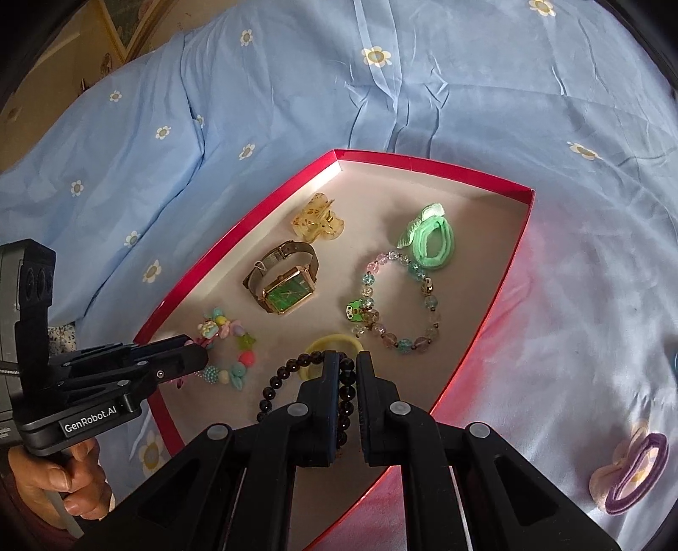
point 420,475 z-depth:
5 cm.
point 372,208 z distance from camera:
22 cm.
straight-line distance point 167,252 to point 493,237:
45 cm.
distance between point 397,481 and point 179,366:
14 cm.
